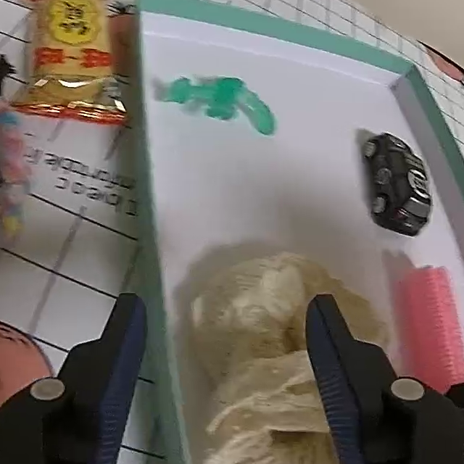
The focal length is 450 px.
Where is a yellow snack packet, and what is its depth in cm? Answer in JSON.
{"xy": [72, 48], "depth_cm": 20.6}
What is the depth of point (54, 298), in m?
0.167
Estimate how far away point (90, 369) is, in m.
0.083
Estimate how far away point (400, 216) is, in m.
0.243
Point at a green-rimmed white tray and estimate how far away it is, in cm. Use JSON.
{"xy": [297, 177], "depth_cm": 24.9}
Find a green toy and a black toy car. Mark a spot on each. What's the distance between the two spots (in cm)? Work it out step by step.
Green toy: pixel (217, 97), depth ≈ 24.0 cm
Black toy car: pixel (399, 173), depth ≈ 25.2 cm
Difference across the image ≈ 11.6 cm
Depth difference = 25.2 - 24.0 = 1.2 cm
Distance = √(difference across the image² + depth difference²) = √(11.6² + 1.2²) = 11.7 cm
